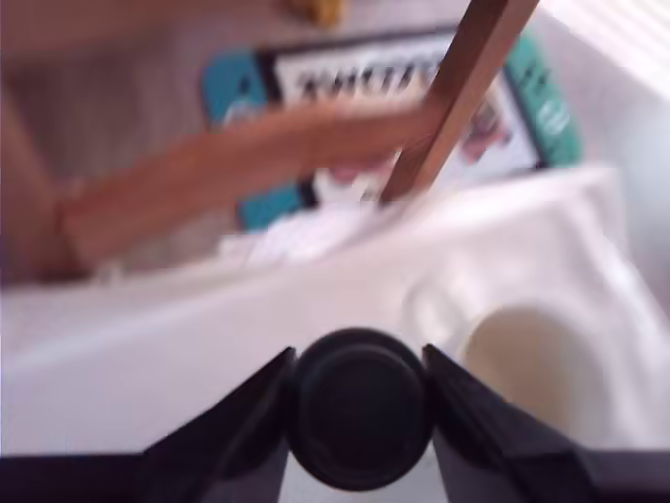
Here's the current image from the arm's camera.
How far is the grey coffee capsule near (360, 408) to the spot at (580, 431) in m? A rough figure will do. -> ~0.21 meters
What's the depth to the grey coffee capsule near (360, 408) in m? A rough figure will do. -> ~0.11 meters
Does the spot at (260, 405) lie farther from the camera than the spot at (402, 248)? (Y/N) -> N
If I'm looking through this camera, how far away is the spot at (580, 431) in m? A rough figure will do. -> ~0.26 meters
